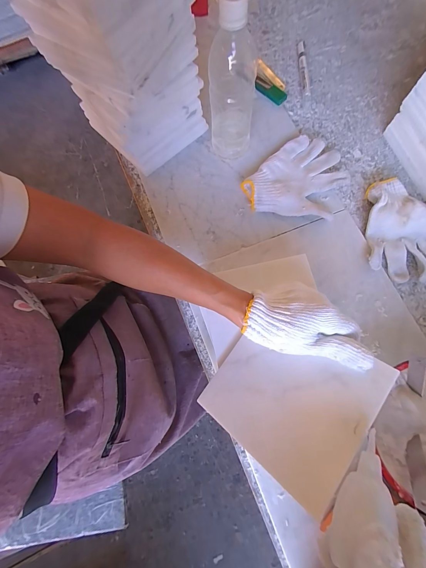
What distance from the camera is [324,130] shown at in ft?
1.533

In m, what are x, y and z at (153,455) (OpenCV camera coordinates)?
(-0.099, 0.287, 0.409)

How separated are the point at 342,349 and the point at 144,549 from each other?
1.204 meters

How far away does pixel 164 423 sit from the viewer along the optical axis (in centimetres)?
41.2

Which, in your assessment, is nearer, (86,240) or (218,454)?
(86,240)

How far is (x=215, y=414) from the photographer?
0.279 metres

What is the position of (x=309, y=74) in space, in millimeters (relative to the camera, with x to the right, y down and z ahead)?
(195, -426, 497)

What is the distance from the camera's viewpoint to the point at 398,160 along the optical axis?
1.462 ft

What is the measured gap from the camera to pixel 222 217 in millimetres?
419

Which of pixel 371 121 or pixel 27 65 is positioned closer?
pixel 371 121

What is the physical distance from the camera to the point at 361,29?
52.8 cm

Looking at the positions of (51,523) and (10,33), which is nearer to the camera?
(51,523)

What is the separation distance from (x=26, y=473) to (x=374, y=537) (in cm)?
29.8

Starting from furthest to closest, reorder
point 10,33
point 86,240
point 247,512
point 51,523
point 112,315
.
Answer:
point 10,33, point 247,512, point 51,523, point 112,315, point 86,240

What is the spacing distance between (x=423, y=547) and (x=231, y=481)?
3.306 feet

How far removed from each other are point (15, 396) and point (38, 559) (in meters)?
1.330

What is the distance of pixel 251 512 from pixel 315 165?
1.205 metres

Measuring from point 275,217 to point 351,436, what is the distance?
1.016 feet

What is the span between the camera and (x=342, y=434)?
233 mm

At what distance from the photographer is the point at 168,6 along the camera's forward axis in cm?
28.6

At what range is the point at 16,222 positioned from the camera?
0.205 metres

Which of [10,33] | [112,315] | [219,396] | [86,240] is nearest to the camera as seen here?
[86,240]

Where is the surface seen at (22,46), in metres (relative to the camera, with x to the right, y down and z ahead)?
(-1.117, -1.391, 1.436)
